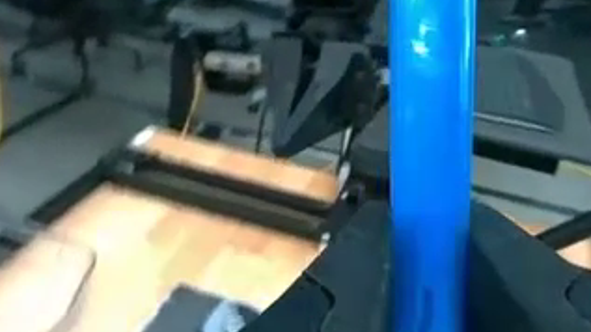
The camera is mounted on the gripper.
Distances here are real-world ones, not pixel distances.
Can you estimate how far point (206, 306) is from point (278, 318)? 614 mm
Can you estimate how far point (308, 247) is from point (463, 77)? 709 mm
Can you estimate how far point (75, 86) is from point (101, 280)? 2949 mm
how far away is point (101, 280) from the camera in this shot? 681 mm
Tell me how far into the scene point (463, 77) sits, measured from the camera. 83 mm
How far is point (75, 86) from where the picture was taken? 3398 mm
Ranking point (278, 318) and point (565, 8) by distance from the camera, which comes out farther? Point (565, 8)
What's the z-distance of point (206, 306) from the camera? 659 mm
